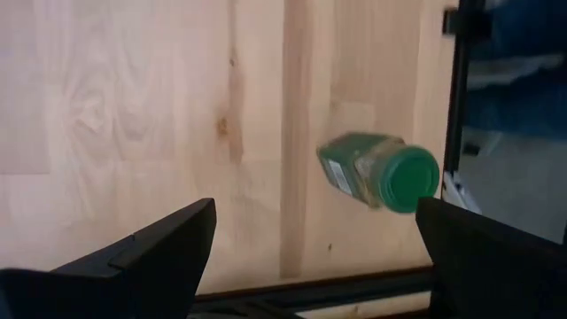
Panning which way, left or right, would bring the green-lidded jar through the centre of the view before it exits?
right
To place a caption next to the green lid outside the gap between the green lid and the gripper, should it sit to the right or left of the green lid?
right
Which way should the camera pan to bring the green-lidded jar to the centre of the view, right or left?
right
